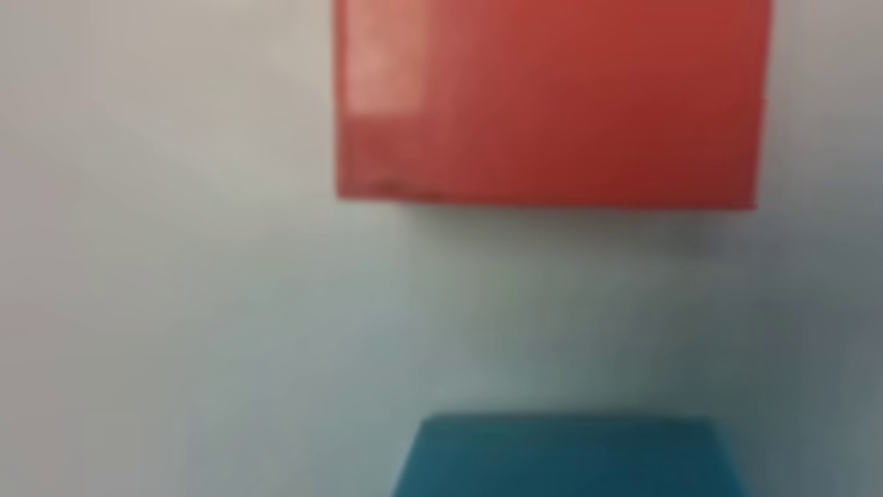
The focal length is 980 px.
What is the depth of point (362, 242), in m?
0.130
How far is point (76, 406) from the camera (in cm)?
13.3
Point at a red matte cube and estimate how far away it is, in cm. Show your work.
Position in the image: (551, 97)
Endpoints: (336, 102), (764, 102)
Apparent span = 764 - 336 = 428 px
Actual span ~ 4.2 cm
Depth = focal length * actual span / apparent span = 980 * 4.2 / 428 = 9.6 cm
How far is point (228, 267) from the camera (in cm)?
13.1
